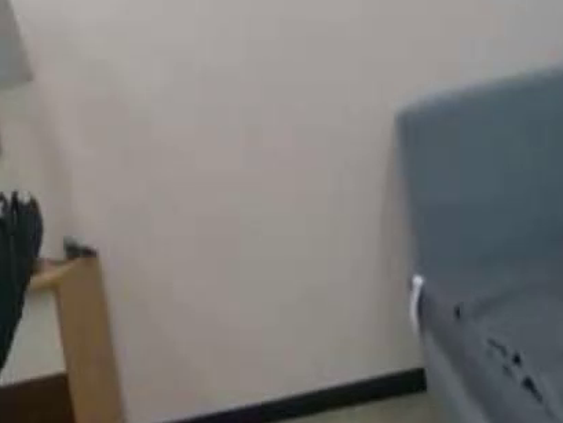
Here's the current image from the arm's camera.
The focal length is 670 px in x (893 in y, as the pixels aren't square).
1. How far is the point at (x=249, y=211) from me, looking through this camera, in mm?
1800
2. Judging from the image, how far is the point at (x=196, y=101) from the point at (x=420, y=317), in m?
0.75
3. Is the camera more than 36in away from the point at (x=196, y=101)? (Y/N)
Y
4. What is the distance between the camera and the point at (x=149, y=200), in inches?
71
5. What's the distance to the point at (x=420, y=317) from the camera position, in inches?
55
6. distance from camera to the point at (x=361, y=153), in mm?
1781
